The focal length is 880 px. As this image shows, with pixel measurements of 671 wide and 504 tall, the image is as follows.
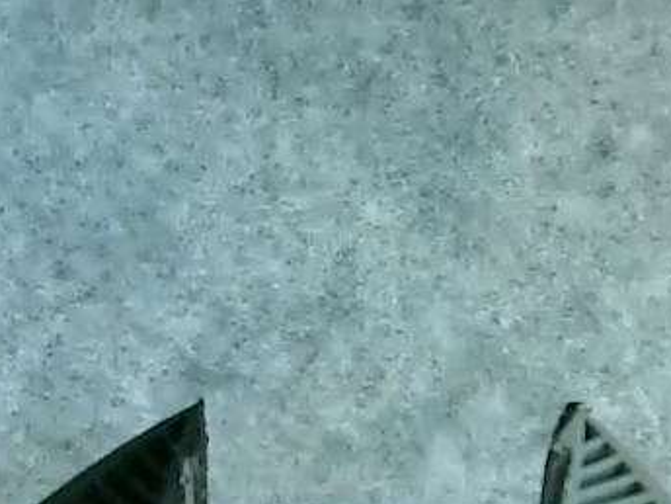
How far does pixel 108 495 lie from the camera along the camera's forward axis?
0.105 meters

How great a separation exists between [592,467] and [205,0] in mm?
86

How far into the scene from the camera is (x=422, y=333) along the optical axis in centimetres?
15.0

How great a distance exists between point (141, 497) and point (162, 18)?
7.1 centimetres

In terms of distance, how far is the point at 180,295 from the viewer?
0.452 feet

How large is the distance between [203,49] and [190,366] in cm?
4.9

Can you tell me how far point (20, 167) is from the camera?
0.130m

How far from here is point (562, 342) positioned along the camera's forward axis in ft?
0.514

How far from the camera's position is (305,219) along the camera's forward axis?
14.2 centimetres

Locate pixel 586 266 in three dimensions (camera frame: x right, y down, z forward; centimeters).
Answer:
(4.3, 0.3, 15.6)

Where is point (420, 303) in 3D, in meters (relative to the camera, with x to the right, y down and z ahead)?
(0.014, 0.009, 0.149)

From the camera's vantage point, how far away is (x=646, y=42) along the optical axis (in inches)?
6.11

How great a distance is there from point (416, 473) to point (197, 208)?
0.195ft

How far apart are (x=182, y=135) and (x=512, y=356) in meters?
0.068

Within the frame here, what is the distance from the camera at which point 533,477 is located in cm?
15.8

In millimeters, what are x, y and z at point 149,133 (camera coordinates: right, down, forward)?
(-28, -18, 134)

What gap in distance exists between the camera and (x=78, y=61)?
131 millimetres

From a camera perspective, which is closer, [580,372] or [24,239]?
[24,239]
